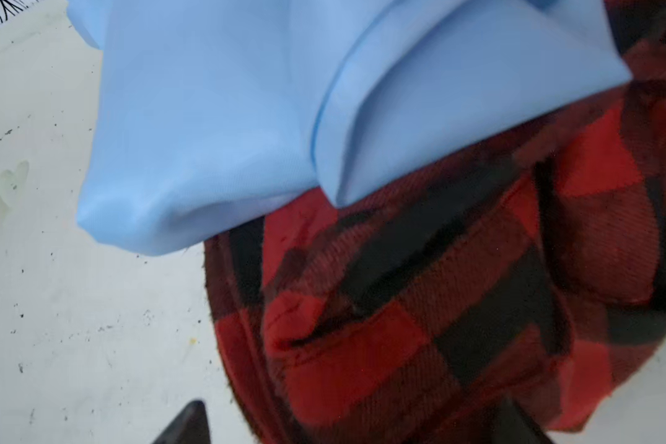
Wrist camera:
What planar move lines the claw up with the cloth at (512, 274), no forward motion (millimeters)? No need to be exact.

right by 41 millimeters, up by 22 millimeters

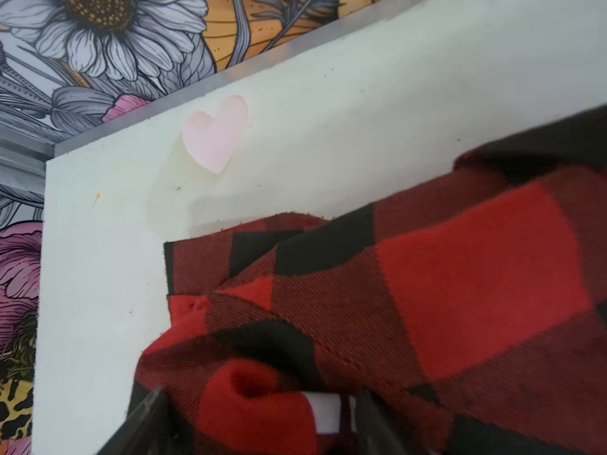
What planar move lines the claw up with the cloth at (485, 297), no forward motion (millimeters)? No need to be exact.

right by 55 millimeters, up by 46 millimeters

